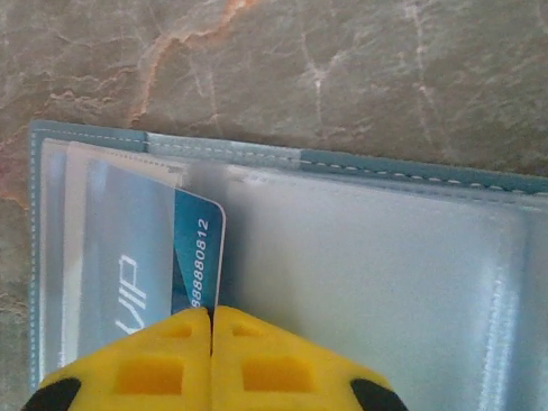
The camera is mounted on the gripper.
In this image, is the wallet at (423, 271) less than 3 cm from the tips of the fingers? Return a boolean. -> false
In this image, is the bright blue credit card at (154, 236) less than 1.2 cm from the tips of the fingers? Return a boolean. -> false
